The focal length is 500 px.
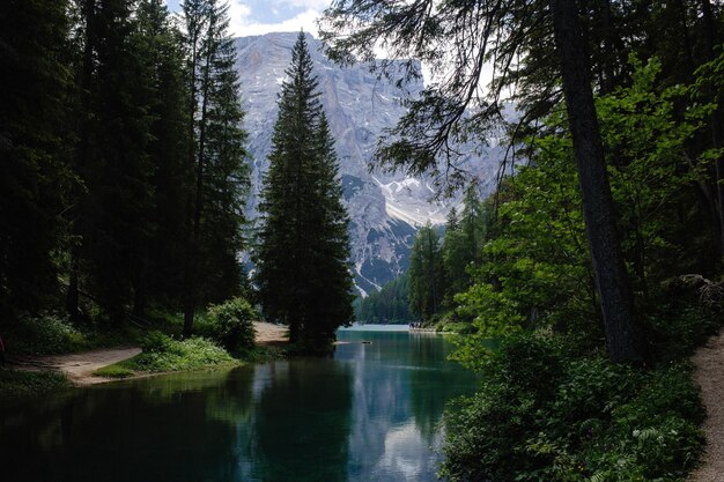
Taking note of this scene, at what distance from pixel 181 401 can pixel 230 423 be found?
3.01m

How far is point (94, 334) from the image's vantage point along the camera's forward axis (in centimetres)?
2116

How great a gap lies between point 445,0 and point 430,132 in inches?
95.5

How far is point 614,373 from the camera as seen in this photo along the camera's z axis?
7.32 metres

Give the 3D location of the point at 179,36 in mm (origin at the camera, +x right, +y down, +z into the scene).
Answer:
(-9891, -11115, 26984)

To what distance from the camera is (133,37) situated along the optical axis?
23297mm

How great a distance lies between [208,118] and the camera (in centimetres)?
2694

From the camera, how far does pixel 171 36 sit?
95.0 ft

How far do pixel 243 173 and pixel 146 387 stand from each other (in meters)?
22.4

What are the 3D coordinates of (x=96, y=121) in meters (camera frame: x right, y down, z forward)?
(-11.80, -5.30, 22.09)

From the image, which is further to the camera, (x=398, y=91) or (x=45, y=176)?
(x=45, y=176)

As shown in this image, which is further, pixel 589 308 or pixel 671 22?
pixel 671 22

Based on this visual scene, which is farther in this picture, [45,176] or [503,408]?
[45,176]

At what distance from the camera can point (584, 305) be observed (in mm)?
10750

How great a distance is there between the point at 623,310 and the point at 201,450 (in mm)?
8044

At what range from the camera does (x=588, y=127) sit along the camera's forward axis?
8008 mm

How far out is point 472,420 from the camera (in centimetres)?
867

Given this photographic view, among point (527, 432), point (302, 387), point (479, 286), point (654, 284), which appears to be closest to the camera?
point (527, 432)

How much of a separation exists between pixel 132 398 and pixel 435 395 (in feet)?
30.5

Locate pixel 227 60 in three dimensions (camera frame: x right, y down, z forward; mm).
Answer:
(-7320, -9802, 27000)

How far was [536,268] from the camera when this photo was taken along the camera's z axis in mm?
9961

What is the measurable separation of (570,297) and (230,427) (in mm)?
8280

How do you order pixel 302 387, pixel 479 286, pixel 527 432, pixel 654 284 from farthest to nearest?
pixel 302 387 > pixel 654 284 > pixel 479 286 > pixel 527 432
